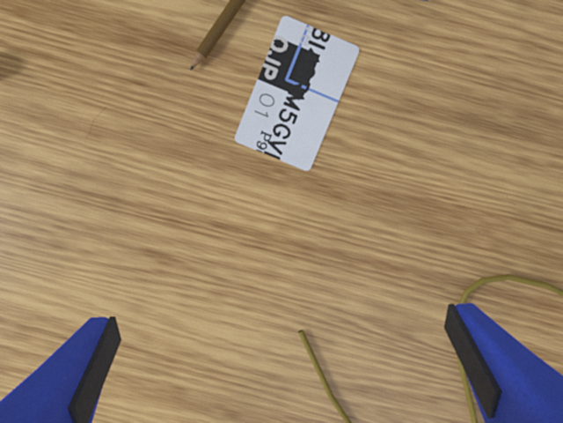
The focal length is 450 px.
(1) dist the card at pixel (296, 92) to the surface at (468, 53)?
Solution: Straight line: 4.5 inches.
(2) How far does the camera sit from the pen at pixel (216, 31)?
Solution: Its depth is about 11.0 inches.
(3) Find out if the card at pixel (296, 92) is farther than 20 inches from the camera
Yes or no?
Solution: no
(4) Find the distance between the surface at (468, 53) and the camera.
Solution: The camera is 11.3 inches from the surface at (468, 53).
(5) Work out how far the surface at (150, 201) is from the camera's viewpoint.
Solution: Estimated at 11.8 inches.
(6) Distance of the surface at (413, 2) from the lens?
Solution: 11.2 inches or so.
